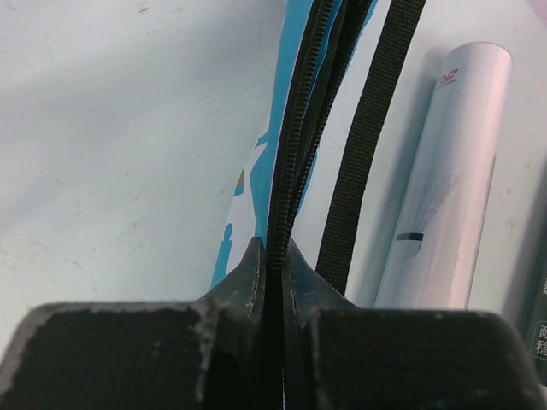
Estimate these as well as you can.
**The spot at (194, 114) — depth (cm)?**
27.5 cm

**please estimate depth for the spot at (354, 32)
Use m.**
0.121 m

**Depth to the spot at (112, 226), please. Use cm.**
23.9 cm

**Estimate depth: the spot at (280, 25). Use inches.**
12.6 in

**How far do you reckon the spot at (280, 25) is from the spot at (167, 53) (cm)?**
11.4 cm

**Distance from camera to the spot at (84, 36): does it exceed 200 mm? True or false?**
true

